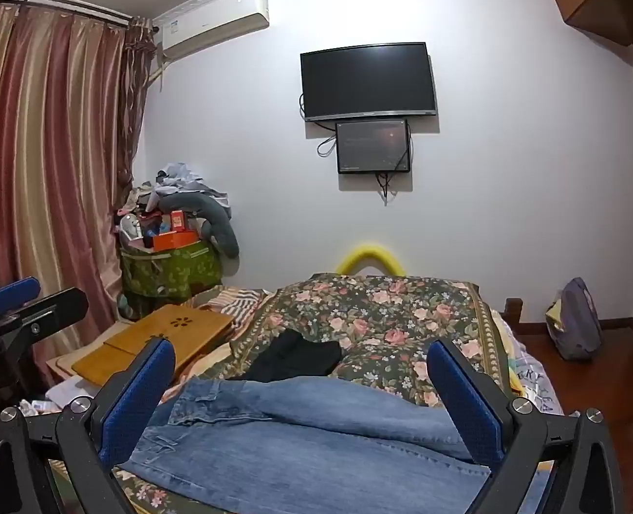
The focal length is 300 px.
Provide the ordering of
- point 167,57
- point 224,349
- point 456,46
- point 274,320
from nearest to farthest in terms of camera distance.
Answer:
point 224,349
point 274,320
point 456,46
point 167,57

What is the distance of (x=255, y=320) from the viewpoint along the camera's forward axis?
2.987 ft

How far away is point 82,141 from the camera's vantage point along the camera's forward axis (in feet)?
4.508

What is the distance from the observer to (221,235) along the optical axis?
1801 millimetres

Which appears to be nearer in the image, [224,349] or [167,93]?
[224,349]

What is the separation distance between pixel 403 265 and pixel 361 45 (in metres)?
1.259

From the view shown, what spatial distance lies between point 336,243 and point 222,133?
1019 millimetres

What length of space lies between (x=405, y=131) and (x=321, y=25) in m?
0.850

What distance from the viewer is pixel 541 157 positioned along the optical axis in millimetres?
1263

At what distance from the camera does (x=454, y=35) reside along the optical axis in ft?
3.995

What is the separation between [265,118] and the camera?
1.663m

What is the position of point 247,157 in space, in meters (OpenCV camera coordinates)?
(-0.420, -0.616, 1.760)

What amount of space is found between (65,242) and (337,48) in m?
1.878

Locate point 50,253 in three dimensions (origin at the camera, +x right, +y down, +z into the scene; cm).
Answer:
(-144.2, -2.1, 116.4)

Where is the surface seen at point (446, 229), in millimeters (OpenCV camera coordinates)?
(711, -148, 1542)

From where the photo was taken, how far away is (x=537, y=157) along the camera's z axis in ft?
4.174

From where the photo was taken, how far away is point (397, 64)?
131.6 centimetres

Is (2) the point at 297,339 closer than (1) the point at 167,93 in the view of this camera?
Yes

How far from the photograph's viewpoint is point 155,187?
1.735 m

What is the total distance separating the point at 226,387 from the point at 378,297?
1.809 ft

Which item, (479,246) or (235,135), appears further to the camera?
(235,135)

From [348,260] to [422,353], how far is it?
44.49 inches

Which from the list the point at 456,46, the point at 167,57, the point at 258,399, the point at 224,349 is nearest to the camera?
the point at 258,399
